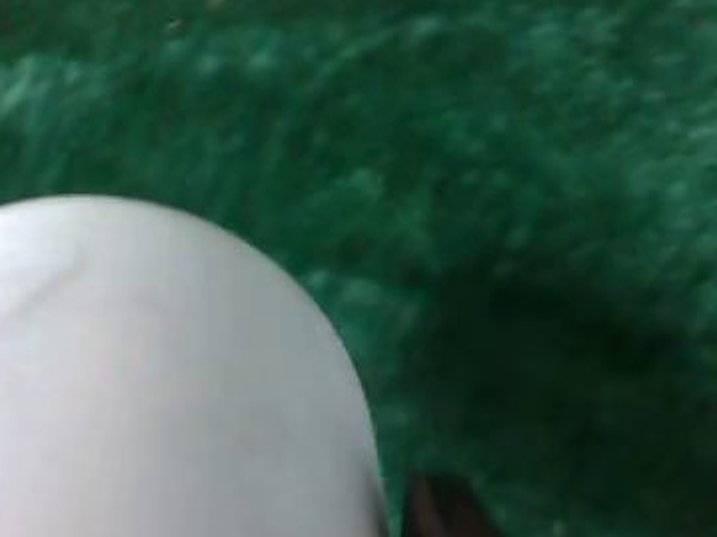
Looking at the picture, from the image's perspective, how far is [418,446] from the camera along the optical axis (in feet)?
0.950

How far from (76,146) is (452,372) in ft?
0.325

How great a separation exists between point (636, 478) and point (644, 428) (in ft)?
0.044

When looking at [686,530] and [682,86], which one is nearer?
[682,86]

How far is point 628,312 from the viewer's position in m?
0.272

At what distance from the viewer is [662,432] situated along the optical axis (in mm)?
282

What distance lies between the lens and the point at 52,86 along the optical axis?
10.32 inches

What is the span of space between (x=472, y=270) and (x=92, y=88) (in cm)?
9.2

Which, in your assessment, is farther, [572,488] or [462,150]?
[572,488]

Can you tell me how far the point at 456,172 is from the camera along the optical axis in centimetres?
26.3

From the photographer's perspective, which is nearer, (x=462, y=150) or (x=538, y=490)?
(x=462, y=150)

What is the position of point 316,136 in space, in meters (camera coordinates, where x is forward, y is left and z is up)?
(0.262, 0.009, 0.029)

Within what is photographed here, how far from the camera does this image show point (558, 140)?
0.848 feet

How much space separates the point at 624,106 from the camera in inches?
10.03

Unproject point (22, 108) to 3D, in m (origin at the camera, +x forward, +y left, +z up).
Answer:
(0.265, 0.074, 0.035)

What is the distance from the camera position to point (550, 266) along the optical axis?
0.884 ft

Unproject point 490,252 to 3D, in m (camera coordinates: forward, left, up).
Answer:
(0.269, -0.029, 0.004)

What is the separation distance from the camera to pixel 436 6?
25.0cm

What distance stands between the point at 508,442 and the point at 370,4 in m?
0.107

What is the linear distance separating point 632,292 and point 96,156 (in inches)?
4.79
